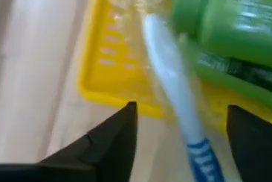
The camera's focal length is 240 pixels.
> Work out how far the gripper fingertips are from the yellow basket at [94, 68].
I estimate 0.058 m.
